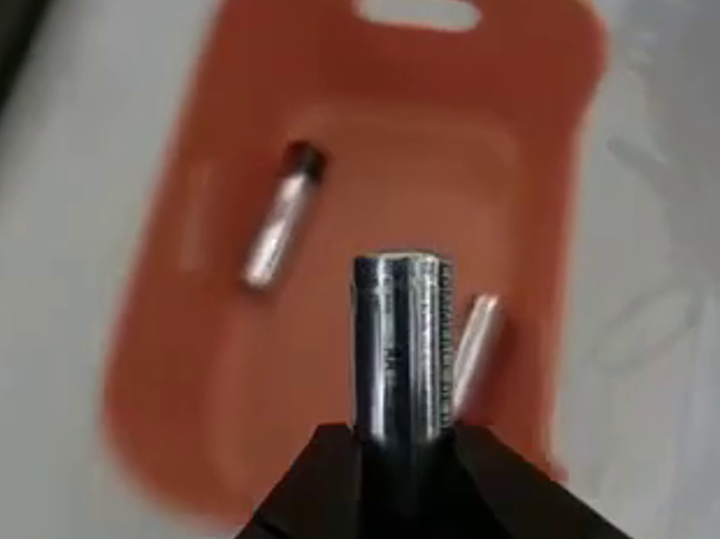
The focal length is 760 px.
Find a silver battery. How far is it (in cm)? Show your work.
Location: (305, 163)
Endpoints: (257, 290), (312, 144)
Apparent size = √((312 − 257)² + (290 − 144)²) = 156 px
Actual size ≈ 5.0 cm
Distance from the camera = focal length × actual size ÷ apparent size = 760 × 5.0 ÷ 156 = 24.4 cm
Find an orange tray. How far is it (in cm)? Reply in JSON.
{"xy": [437, 110], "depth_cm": 24.6}
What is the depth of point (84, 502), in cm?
22.1
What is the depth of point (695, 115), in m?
0.247
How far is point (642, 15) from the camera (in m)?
0.260
